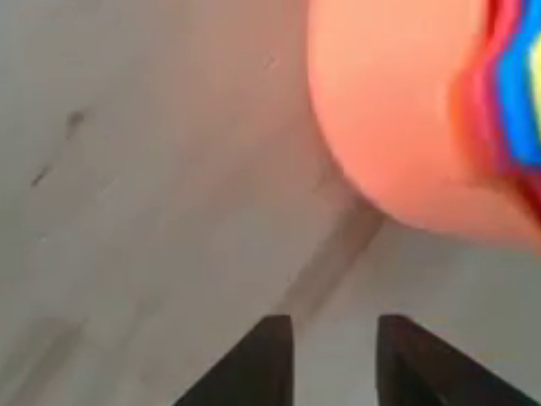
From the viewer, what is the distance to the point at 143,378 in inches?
5.37

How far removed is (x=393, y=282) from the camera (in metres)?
0.17

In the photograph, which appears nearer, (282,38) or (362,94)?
(362,94)

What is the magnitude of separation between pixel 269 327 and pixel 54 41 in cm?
6.2

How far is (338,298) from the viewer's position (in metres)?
0.16

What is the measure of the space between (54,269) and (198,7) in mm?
55

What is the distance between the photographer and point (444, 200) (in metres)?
0.12

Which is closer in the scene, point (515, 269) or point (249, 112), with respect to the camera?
point (249, 112)

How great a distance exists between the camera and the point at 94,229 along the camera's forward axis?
12.9 centimetres

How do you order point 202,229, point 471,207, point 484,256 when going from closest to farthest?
point 471,207
point 202,229
point 484,256

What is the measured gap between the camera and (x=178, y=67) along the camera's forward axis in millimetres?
136

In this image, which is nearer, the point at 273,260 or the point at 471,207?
the point at 471,207

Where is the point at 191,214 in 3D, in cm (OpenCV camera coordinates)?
(-1.5, 0.2, 13.9)

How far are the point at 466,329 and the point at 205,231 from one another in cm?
8.3

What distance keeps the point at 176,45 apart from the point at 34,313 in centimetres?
5.5

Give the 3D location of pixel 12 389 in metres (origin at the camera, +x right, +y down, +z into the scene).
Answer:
(-0.045, 0.032, 0.123)

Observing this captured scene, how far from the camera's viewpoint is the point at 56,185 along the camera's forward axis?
125 millimetres

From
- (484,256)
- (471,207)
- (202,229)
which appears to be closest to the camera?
(471,207)

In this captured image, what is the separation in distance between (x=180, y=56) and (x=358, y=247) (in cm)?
5.9

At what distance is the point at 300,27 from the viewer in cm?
15.0

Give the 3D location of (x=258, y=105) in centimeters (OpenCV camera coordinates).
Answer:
(-0.2, -2.0, 14.6)

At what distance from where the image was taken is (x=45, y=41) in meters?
0.12
